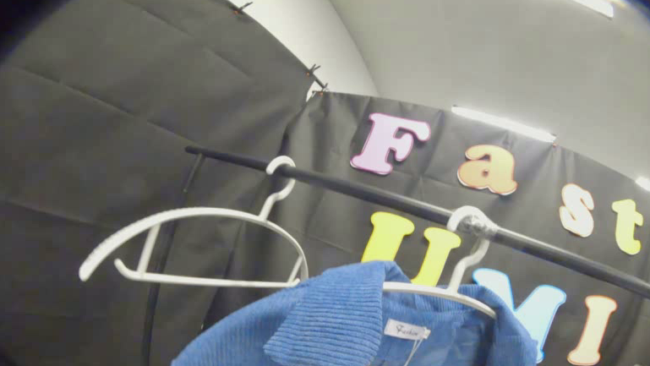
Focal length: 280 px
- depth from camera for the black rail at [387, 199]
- ~278 mm
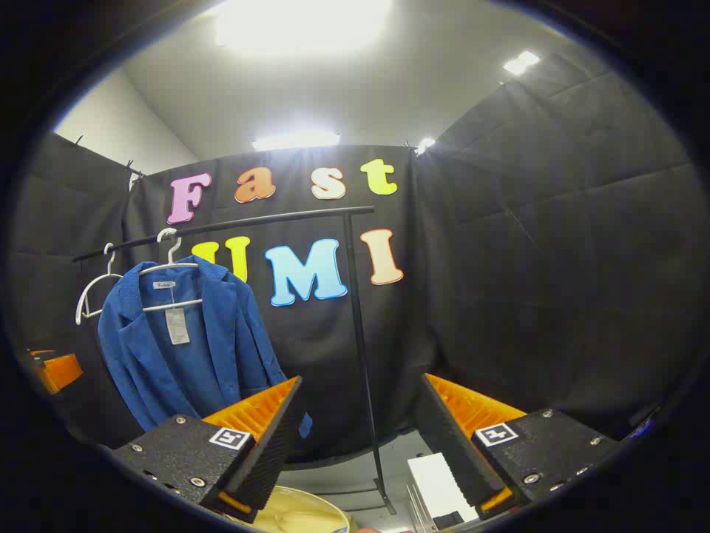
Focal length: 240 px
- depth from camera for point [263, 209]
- ~1153 mm
